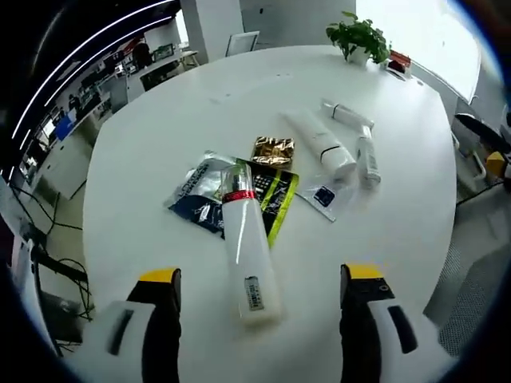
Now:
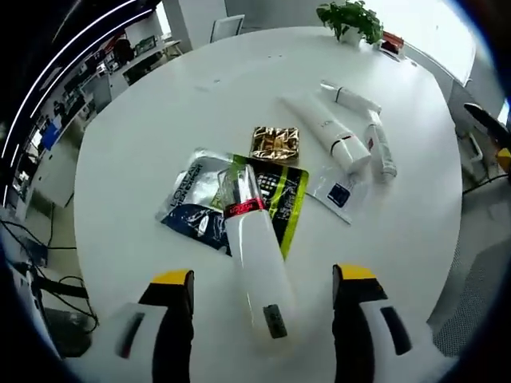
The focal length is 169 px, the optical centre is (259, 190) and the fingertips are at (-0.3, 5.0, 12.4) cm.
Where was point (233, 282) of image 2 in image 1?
[224, 266]
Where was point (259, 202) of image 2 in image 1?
[251, 192]
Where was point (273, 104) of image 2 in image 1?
[275, 119]
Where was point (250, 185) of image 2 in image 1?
[246, 180]
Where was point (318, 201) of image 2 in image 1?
[305, 200]
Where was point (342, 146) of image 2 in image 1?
[329, 154]
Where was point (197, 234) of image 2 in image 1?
[198, 220]
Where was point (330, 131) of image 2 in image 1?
[322, 142]
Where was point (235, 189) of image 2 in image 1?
[235, 184]
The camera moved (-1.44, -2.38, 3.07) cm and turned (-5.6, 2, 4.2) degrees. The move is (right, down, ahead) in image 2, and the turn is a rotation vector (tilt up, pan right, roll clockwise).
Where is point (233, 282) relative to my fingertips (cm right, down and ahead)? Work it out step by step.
In image 1: (224, 266)
Lens distortion: too large to triangulate
Depth by eye ≈ 15.0 cm
Right of the camera ≈ -2.6 cm
Down from the camera ≈ 9.2 cm
Offset = (right, down, depth) - fingertips = (-2.6, 9.2, 15.0) - (-0.3, 5.0, 12.4) = (-2.3, 4.2, 2.6) cm
Between the fingers? no
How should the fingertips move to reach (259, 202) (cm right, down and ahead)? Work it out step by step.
In image 1: (251, 192)
Lens distortion: small
Corrected for the turn = (251, 192) rotated by (5.6, -2, -4.2) degrees = (245, 176)
Shift in y = 176 - 202 = -26 px
Pixels from centre = 176 - 190 = -14 px
Depth = (focal length * move down - pixels from centre * move ahead) / shift = (169 * (-2.38) - (-14) * 3.07) / (-26) = (-402.22 - (-42.98)) / (-26) = -359.24 / (-26) = 13.8 cm
Right of the camera = (x - centre x) * depth / focal length = (259 - 259) * 13.8 / 169 = 0.0 cm
Down from the camera = (y - centre y) * depth / focal length = (202 - 190) * 13.8 / 169 = 1.0 cm
Offset = (right, down, depth) - fingertips = (0.0, 1.0, 13.8) - (-0.3, 5.0, 12.4) = (0.3, -4.0, 1.4) cm
Between the fingers? no
